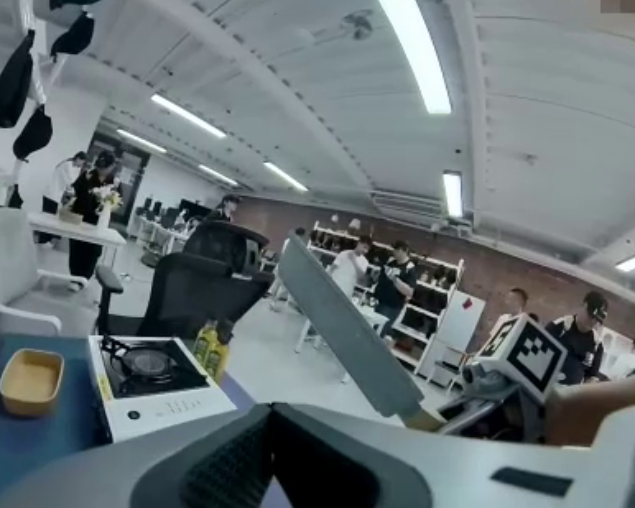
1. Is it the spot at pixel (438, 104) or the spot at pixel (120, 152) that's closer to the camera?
The spot at pixel (438, 104).
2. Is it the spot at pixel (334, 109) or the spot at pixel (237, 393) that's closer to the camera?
The spot at pixel (237, 393).
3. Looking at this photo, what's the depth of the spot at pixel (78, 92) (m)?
2.64 metres.
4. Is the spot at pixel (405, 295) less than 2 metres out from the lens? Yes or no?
No.
